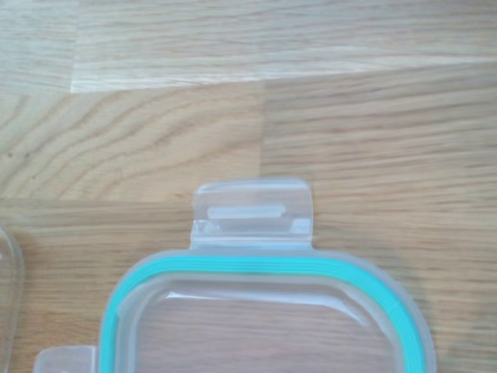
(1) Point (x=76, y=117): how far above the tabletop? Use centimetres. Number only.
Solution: 0.0
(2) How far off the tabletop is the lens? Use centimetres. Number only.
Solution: 16.9
